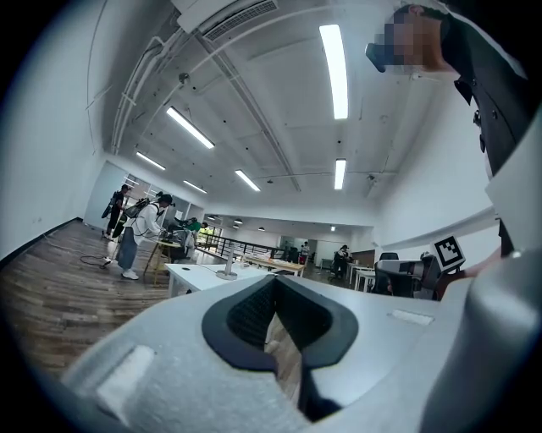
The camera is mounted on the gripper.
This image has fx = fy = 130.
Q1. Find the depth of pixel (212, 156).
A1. about 413 centimeters

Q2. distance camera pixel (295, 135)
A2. about 262 centimeters

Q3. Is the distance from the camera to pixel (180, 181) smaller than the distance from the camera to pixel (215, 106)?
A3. no

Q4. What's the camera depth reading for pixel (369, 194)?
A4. about 356 centimeters

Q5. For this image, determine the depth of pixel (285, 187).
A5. about 514 centimeters

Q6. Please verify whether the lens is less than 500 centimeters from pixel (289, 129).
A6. yes

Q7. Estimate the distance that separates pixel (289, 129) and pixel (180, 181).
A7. about 541 centimeters

